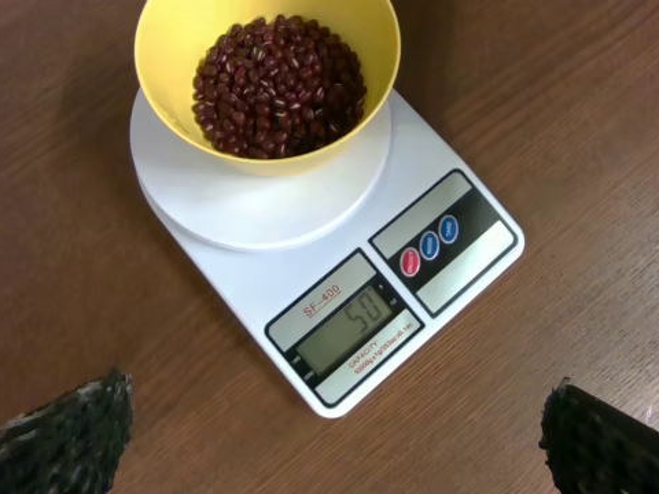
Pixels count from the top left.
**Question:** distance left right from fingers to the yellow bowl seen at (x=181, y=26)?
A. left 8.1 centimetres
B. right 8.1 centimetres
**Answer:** A.

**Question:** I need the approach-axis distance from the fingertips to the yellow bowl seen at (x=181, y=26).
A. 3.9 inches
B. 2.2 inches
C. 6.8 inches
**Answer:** C.

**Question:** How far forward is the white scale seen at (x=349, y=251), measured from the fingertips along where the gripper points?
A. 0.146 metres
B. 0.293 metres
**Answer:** A.

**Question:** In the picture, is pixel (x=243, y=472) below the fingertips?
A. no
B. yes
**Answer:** B.

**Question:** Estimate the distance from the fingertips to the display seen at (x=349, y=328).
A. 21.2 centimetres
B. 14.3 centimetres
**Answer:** B.

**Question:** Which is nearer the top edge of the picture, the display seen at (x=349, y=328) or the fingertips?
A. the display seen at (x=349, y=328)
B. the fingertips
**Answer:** A.

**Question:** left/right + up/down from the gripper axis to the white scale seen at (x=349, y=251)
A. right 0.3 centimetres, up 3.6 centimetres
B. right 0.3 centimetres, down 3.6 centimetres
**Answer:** B.

